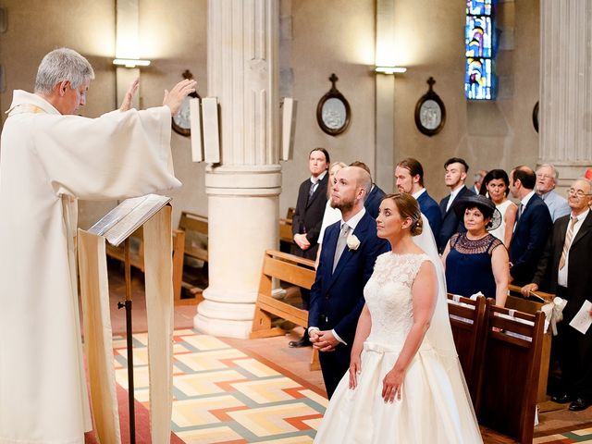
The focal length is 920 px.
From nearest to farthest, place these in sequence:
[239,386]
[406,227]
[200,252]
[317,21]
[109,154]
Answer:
[109,154] → [406,227] → [239,386] → [200,252] → [317,21]

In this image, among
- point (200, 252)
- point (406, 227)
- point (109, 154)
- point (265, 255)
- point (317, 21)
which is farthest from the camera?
point (317, 21)

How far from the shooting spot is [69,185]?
3.90m

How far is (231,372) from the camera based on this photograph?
7.61 meters

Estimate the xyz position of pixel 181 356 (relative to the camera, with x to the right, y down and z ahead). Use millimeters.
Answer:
(-1012, 1192, 8133)

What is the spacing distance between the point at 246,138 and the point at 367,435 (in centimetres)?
461

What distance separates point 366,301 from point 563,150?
18.7 ft

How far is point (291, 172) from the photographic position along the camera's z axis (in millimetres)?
14023

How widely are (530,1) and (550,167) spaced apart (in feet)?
27.1

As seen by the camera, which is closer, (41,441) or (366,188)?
(41,441)

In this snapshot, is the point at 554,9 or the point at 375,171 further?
the point at 375,171

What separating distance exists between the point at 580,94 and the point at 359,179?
17.6 ft

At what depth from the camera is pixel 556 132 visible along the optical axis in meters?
9.85

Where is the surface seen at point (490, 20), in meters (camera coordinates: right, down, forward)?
(3.43, -3.54, 16.16)

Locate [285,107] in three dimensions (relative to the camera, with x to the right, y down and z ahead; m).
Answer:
(-0.10, -1.12, 8.98)

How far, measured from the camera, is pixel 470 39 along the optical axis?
16.0 meters

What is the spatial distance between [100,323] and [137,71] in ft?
29.8

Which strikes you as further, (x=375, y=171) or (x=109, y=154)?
(x=375, y=171)

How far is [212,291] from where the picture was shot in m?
9.05

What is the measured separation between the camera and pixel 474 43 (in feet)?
52.5

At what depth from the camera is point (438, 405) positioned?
4609 mm

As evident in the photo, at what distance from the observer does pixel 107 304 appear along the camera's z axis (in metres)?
4.22

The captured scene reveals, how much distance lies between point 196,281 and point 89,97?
3.02m
